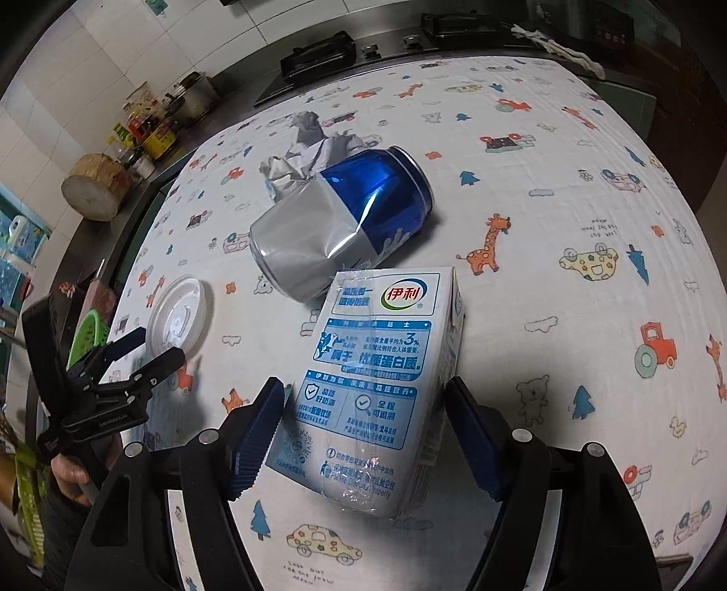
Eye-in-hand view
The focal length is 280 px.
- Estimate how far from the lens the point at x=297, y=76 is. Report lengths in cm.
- About 54.5 centimeters from the camera.
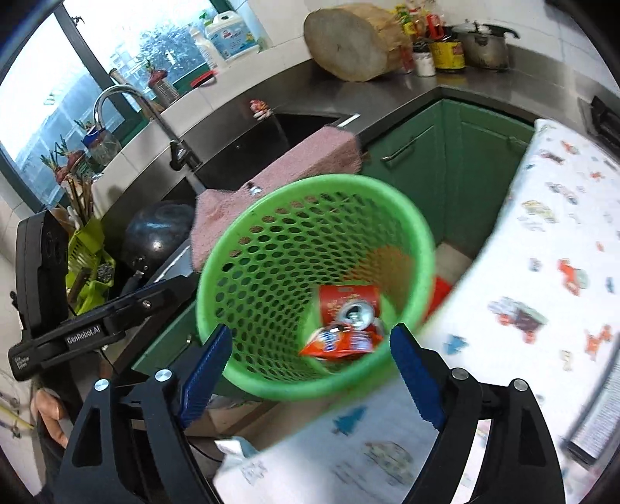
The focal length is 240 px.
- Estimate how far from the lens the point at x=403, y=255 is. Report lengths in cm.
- About 25.9 centimeters from the camera.
